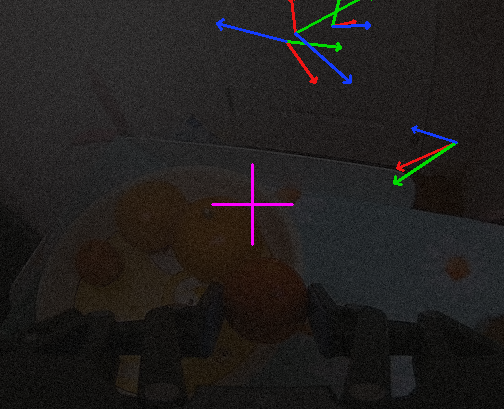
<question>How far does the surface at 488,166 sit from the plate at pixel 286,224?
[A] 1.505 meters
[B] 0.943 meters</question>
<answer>B</answer>
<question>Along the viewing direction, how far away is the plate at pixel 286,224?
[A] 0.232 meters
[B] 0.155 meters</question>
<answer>A</answer>
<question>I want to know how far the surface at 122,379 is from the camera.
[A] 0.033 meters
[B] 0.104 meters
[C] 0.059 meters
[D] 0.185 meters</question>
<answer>D</answer>
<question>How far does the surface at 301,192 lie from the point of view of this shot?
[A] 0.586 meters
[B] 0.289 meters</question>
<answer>B</answer>
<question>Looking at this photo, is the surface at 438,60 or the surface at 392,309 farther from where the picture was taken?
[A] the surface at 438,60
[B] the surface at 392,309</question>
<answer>A</answer>
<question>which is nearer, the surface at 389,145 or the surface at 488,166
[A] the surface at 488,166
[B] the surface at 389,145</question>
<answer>A</answer>
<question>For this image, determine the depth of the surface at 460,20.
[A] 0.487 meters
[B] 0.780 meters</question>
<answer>B</answer>
